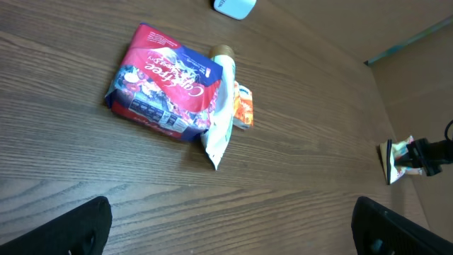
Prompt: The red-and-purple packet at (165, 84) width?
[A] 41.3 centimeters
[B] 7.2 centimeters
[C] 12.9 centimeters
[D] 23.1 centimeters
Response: [C]

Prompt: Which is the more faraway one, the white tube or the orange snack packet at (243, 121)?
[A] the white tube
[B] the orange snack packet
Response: [B]

